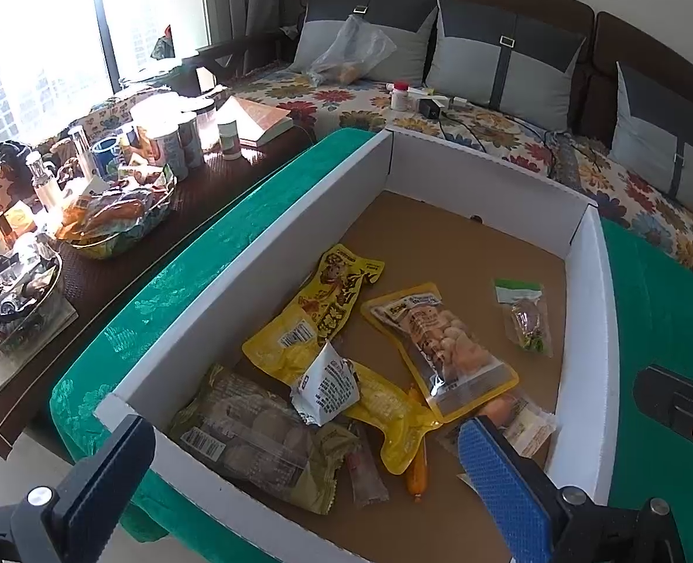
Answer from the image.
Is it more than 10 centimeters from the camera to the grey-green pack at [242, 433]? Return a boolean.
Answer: true
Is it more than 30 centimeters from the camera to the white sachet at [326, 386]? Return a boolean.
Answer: false
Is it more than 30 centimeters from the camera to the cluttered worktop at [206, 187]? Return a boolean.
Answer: true
